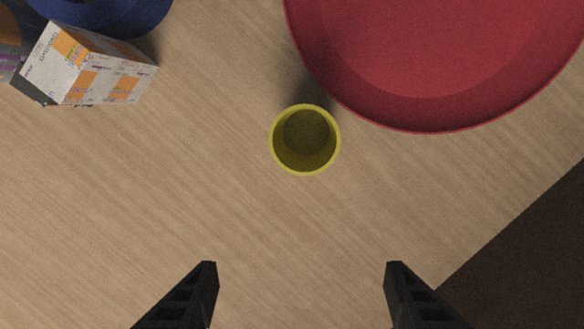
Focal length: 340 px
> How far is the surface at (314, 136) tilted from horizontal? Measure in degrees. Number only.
0
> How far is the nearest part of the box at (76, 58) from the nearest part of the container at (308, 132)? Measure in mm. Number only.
118
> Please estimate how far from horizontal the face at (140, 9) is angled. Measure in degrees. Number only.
90
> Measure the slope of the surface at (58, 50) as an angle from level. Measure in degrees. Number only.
0
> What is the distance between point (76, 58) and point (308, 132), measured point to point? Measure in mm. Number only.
180
